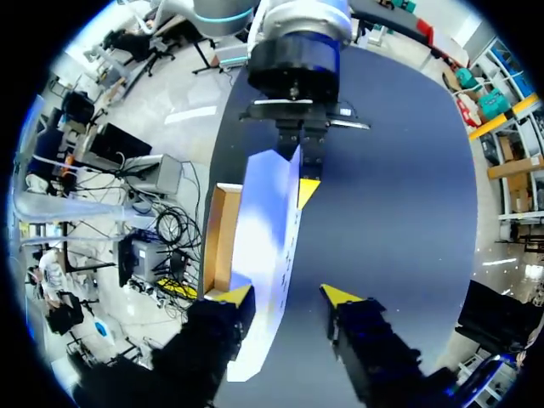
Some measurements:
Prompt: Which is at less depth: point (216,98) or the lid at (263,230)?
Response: the lid at (263,230)

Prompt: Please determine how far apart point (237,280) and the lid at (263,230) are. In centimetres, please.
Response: around 4.4 cm

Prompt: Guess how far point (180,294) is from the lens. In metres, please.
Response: around 1.072 m

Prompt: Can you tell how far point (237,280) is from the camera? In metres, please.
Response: around 0.129 m

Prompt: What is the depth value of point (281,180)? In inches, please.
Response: around 5.2 in

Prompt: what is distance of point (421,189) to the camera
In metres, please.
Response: around 0.295 m

